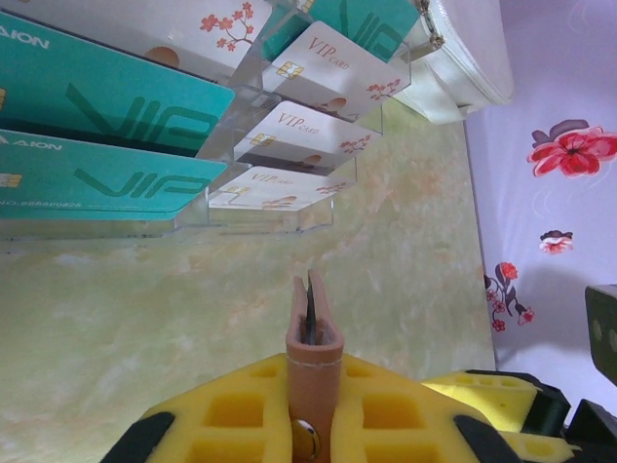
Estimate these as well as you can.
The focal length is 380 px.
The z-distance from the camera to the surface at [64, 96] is 11.7 centimetres.
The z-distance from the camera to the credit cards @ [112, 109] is 12.9 centimetres.
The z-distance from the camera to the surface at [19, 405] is 14.3 centimetres.
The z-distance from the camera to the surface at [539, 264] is 60.8 centimetres.
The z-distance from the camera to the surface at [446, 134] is 54.7 centimetres.
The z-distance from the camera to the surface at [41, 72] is 10.8 centimetres.
